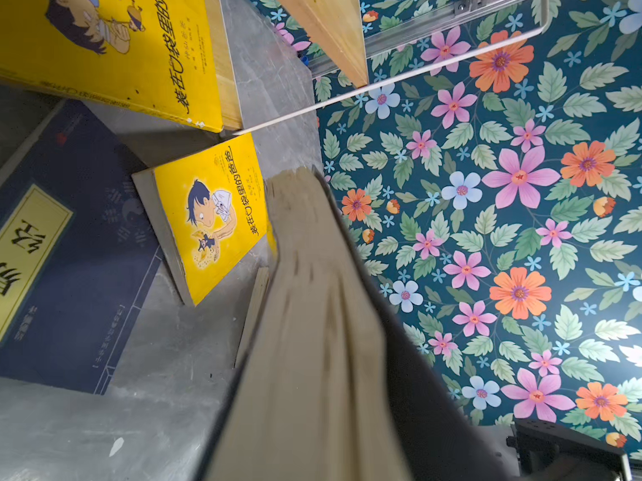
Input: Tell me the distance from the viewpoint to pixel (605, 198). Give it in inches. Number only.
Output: 25.2
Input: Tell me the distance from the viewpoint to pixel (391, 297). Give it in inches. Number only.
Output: 32.8
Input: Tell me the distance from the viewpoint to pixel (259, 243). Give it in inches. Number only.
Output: 17.9
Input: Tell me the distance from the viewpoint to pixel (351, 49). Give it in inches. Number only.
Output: 9.9
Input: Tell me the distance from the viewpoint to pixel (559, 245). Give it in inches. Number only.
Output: 26.7
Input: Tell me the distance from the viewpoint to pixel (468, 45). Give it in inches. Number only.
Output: 27.3
